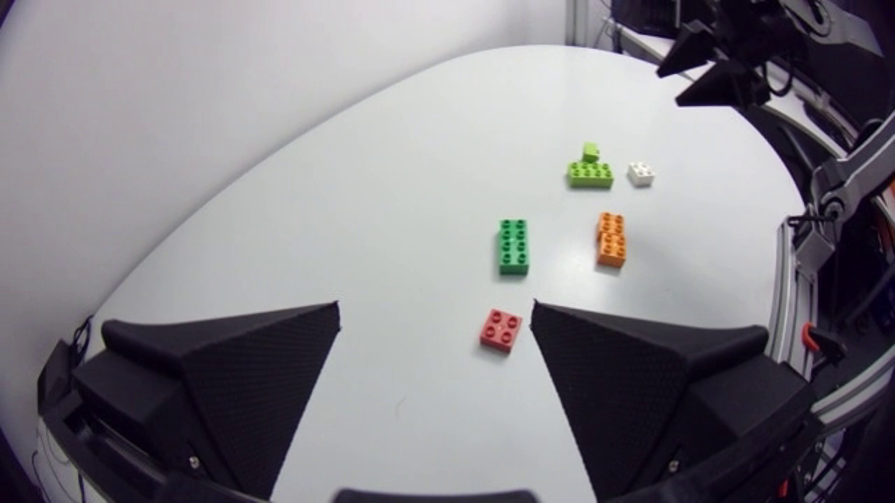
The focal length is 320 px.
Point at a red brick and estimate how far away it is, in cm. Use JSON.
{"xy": [499, 331], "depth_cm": 27.4}
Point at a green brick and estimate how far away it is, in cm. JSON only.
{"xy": [513, 245], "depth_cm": 33.6}
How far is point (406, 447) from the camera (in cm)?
23.0
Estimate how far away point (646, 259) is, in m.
0.312
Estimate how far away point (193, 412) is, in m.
0.036
